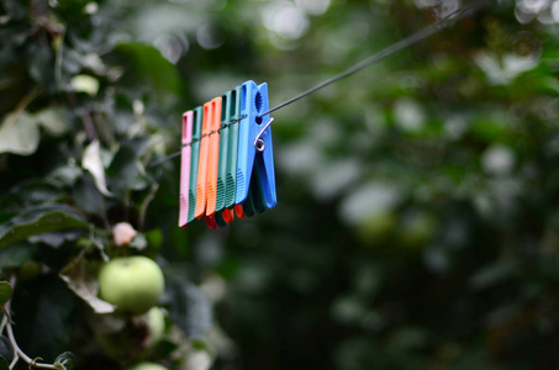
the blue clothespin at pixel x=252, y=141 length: 74 millimeters
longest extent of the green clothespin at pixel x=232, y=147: 72 millimeters
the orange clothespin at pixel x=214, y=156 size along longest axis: 71 millimeters
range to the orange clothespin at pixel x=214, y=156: 506 millimeters
